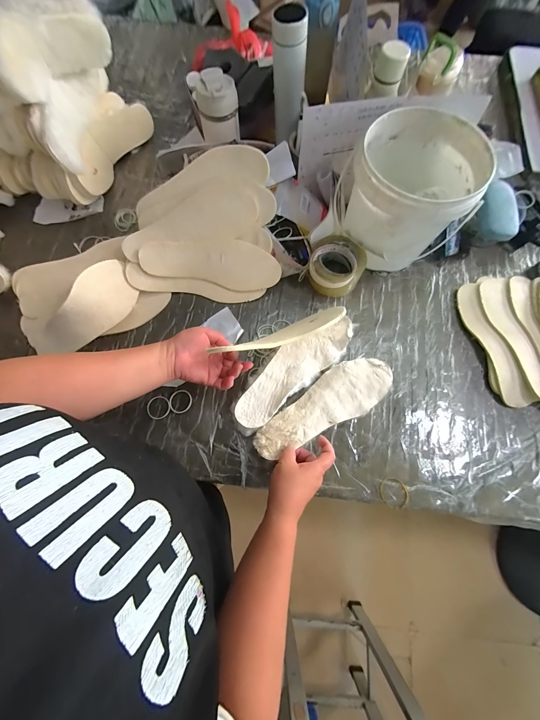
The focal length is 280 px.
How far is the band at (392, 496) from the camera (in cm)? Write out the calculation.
Edge pixels: (378, 492), (409, 492)
Physical size ≈ 5.1 cm
Size in pixels = 409 − 378 = 31 px
Distance = focal length × physical size / size in pixels = 280 × 5.1 / 31 = 46.1 cm
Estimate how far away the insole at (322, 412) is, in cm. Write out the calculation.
Edge pixels: (252, 442), (392, 372)
Physical size ≈ 27.8 cm
Size in pixels = √((392 − 252)² + (442 − 372)²) = 157 px
Distance = focal length × physical size / size in pixels = 280 × 27.8 / 157 = 49.6 cm
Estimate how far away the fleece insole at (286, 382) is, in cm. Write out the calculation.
Edge pixels: (235, 418), (349, 319)
Physical size ≈ 28.5 cm
Size in pixels = √((349 − 235)² + (418 − 319)²) = 151 px
Distance = focal length × physical size / size in pixels = 280 × 28.5 / 151 = 52.8 cm
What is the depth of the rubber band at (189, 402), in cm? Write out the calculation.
Edge pixels: (180, 389), (180, 414)
Physical size ≈ 4.7 cm
Size in pixels = 414 − 389 = 25 px
Distance = focal length × physical size / size in pixels = 280 × 4.7 / 25 = 52.6 cm
